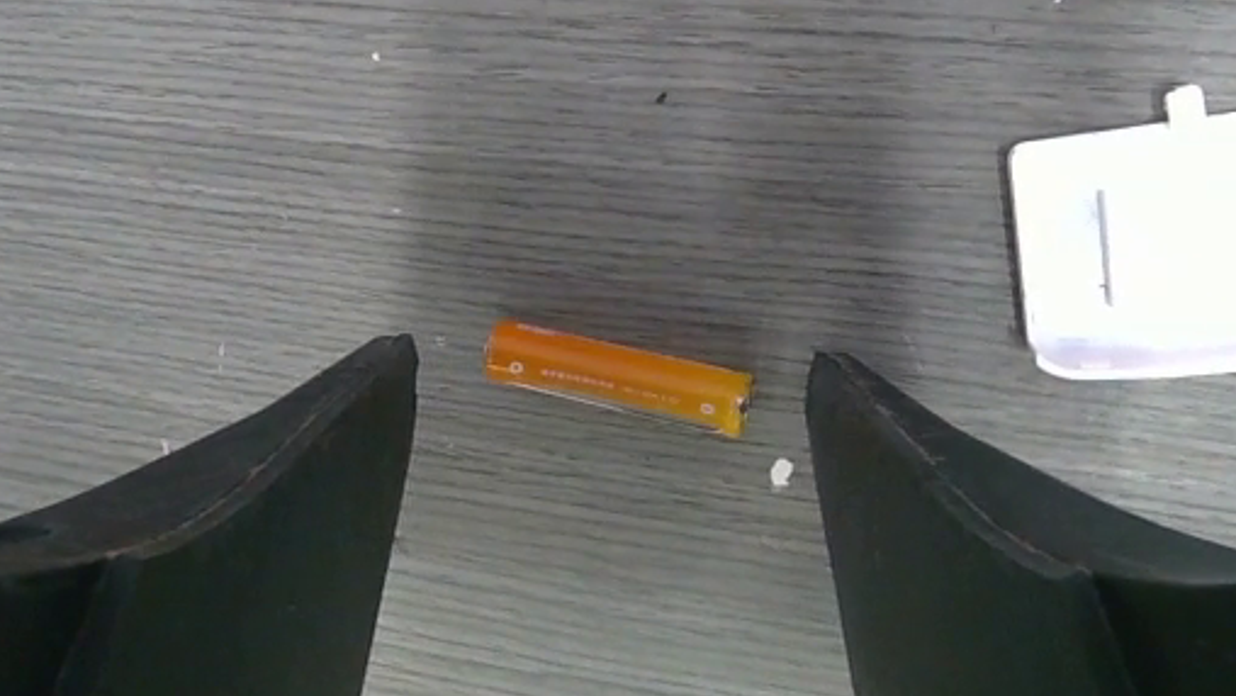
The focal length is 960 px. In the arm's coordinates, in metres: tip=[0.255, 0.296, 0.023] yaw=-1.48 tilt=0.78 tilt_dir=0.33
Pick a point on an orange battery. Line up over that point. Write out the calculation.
Orange battery: at (529, 356)
Going straight down, the gripper lands at: (610, 370)
Error right in the picture ≈ -0.013 m
Error up in the picture ≈ 0.002 m
Picture right, in the arm's axes = (cos(yaw), sin(yaw)) = (cos(-1.48), sin(-1.48)) = (0.091, -0.996)
Picture up, in the arm's axes = (-sin(yaw), cos(yaw)) = (0.996, 0.091)
Move = error right × picture right + error up × picture up = -0.013 × (0.091, -0.996) + 0.002 × (0.996, 0.091) = (0.001, 0.013) m
New position = tip + move = (0.255, 0.296) + (0.001, 0.013) = (0.256, 0.309) m
Length of the move = √(0.001² + 0.013²) = 0.013 m
Already lined up (within 0.02 m)? 0.013 < 0.02, so yes
